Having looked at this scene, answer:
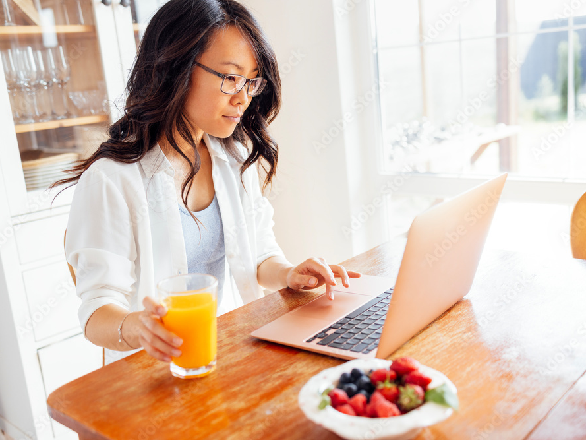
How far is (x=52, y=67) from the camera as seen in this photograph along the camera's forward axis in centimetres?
212

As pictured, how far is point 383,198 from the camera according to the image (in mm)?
2464

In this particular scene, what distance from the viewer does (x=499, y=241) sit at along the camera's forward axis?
2174 millimetres

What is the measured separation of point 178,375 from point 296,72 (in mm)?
1852

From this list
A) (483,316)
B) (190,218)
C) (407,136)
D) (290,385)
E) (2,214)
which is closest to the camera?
(290,385)

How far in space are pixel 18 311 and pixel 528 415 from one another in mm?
1771

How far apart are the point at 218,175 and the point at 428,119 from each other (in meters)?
1.10

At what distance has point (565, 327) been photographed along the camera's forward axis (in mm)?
886

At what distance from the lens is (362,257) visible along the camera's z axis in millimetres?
1346

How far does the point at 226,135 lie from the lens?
134 centimetres

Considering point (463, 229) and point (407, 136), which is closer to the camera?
point (463, 229)

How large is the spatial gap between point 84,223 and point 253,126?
1.91ft

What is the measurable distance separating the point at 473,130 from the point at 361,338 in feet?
4.80

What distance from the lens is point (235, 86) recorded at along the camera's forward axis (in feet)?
4.25

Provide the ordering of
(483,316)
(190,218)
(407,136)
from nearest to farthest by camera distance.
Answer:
(483,316), (190,218), (407,136)

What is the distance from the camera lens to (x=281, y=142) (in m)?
2.62

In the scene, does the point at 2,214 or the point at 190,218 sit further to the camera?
the point at 2,214

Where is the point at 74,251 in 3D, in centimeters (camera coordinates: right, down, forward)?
(-44, 6, 113)

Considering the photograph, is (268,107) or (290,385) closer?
(290,385)

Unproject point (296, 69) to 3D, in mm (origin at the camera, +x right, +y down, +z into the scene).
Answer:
(18, -666, 2436)

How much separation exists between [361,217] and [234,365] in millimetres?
1695

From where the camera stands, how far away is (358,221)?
2475 millimetres

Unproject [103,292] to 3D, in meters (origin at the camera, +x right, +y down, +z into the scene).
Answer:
(-0.37, 0.14, 1.10)
